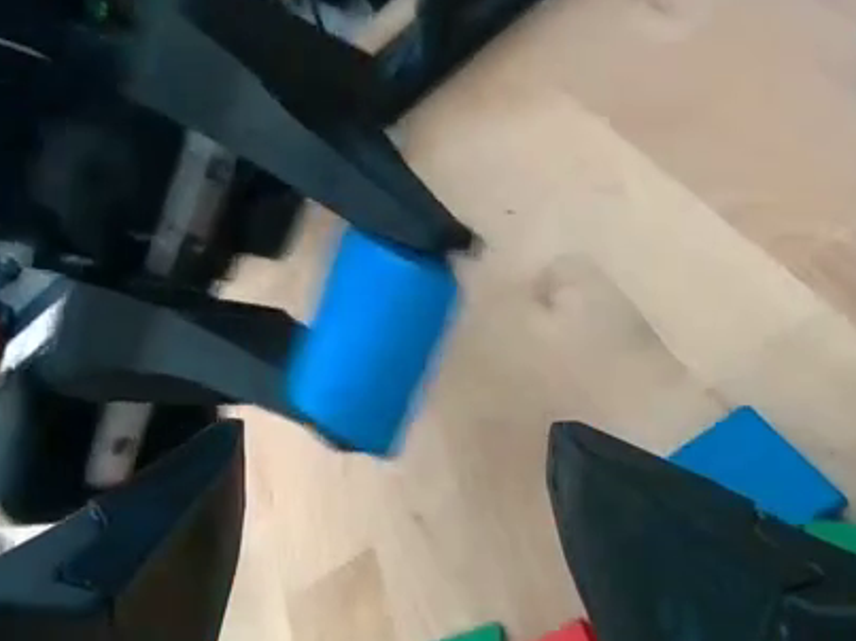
Operator: From this photo, how wide is the block? Use mm. Just the number.
Robot: 19
Operator: Distance of the block from the lens? Use mm. Just the number.
Robot: 105
Operator: Please estimate the real-world length of the block, taking its longest visible dimension. Use mm. Just the number.
Robot: 32
